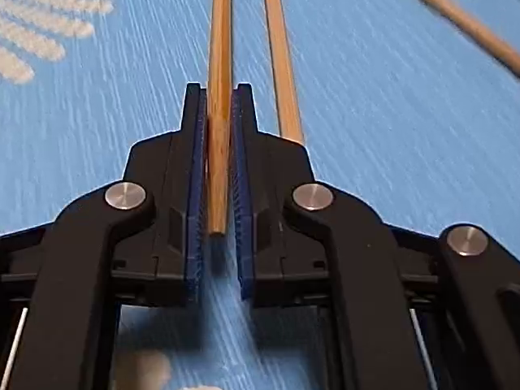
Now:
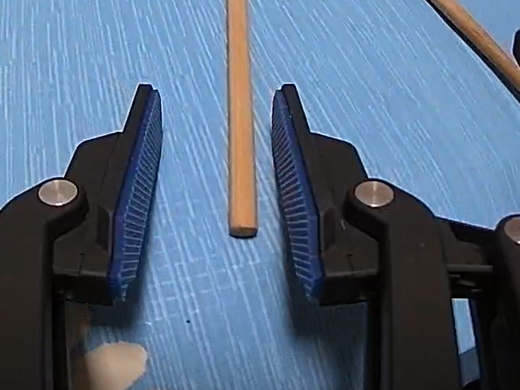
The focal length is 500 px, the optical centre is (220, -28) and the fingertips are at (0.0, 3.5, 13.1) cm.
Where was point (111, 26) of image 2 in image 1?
[164, 91]
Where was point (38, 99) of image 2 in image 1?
[100, 166]
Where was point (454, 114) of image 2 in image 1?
[496, 145]
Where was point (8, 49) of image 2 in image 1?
[65, 119]
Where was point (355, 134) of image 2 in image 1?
[404, 174]
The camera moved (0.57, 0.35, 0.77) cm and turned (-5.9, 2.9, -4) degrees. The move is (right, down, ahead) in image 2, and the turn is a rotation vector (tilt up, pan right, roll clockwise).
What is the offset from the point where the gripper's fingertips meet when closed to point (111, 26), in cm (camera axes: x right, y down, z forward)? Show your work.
Same point in image 1: (164, 91)
Lens distortion: small
With the camera's turn undone = (164, 91) rotated by (5.9, -2.9, 4) degrees = (133, 33)
Parallax in x = 133 - 111 = 22 px
Pixels from centre = 133 - 220 = -87 px
Depth = (focal length * move right - pixels from centre * move ahead) / parallax = (500 * 0.57 - (-87) * 0.77) / 22 = (285 - (-66.99)) / 22 = 351.99 / 22 = 16.0 cm
Right of the camera = (x - centre x) * depth / focal length = (111 - 220) * 16.0 / 500 = -3.5 cm
Down from the camera = (y - centre y) * depth / focal length = (26 - (-28)) * 16.0 / 500 = 1.7 cm
From the fingertips = (right, down, depth) - fingertips = (-3.5, 1.7, 16.0) - (0.0, 3.5, 13.1) = (-3.5, -1.8, 2.9) cm
Between the fingers? no
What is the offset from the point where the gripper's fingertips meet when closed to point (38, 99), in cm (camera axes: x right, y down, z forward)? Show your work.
Same point in image 1: (100, 166)
Lens distortion: too large to triangulate
Depth by eye ~ 13.0 cm
Right of the camera ~ -5.1 cm
Down from the camera ~ 3.6 cm
From the fingertips = (right, down, depth) - fingertips = (-5.1, 3.6, 13.0) - (0.0, 3.5, 13.1) = (-5.1, 0.1, -0.1) cm
Between the fingers? no
